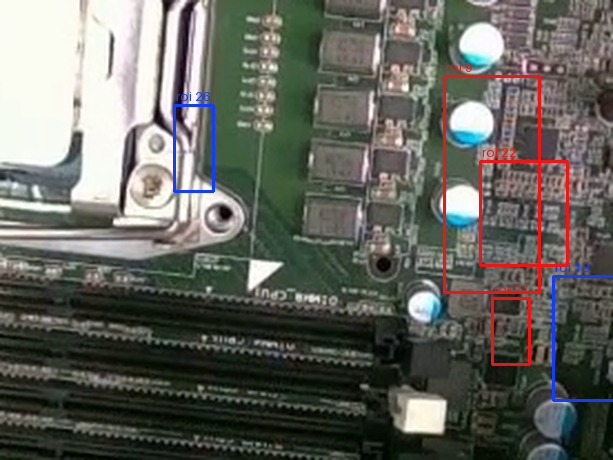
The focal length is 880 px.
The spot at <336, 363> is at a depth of 173 millimeters.
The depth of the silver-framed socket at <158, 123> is 166 millimeters.
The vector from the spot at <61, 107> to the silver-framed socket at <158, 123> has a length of 18 millimeters.
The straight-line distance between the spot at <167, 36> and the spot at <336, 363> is 70 millimeters.
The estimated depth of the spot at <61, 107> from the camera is 164 millimeters.
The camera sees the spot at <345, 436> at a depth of 173 millimeters.
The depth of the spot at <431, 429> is 157 millimeters.
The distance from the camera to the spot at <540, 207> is 169 millimeters.
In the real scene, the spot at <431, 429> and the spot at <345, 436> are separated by 22 millimeters, point to point.
